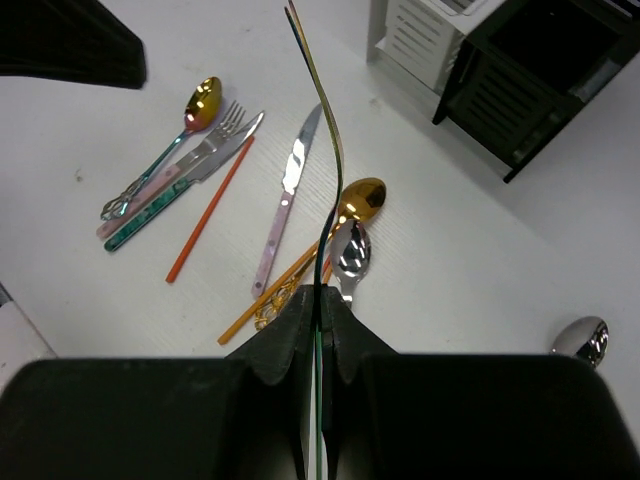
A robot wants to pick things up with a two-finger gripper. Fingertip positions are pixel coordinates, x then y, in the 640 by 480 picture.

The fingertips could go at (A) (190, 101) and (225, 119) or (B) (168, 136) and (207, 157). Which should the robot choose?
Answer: A

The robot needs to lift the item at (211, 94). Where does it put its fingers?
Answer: [[182, 100], [232, 120]]

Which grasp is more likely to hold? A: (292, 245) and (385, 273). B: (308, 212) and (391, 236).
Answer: B

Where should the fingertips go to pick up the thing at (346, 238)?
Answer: [[318, 219], [378, 229]]

